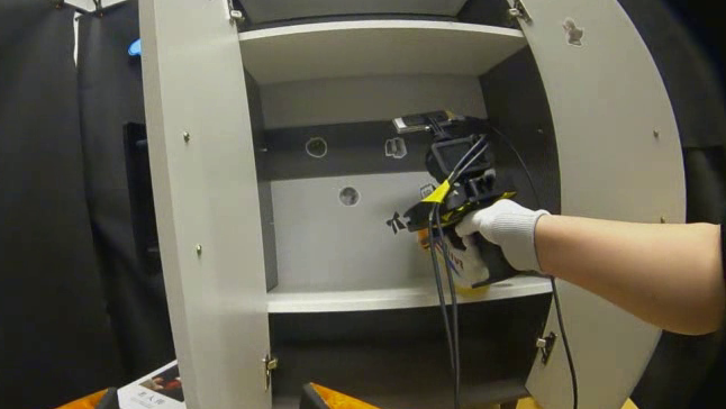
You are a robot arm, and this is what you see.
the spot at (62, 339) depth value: 0.61 m
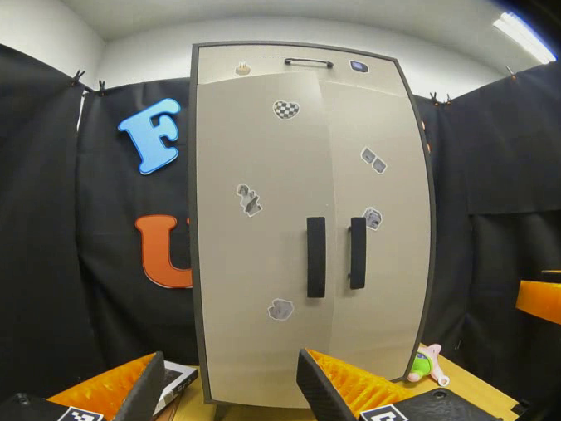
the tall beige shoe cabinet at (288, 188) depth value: 0.43 m
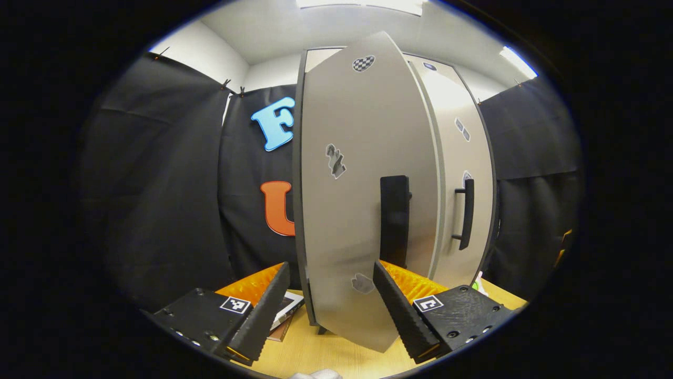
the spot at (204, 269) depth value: 0.56 m
